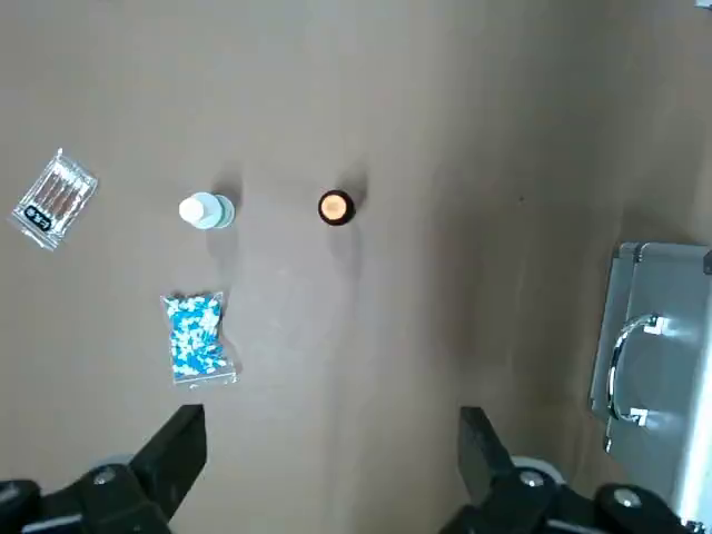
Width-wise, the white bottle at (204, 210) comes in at 4 cm.
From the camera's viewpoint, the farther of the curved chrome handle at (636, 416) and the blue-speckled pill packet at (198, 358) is the blue-speckled pill packet.
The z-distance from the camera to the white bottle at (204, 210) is 52 cm.
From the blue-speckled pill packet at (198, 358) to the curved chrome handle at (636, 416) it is 55 cm.
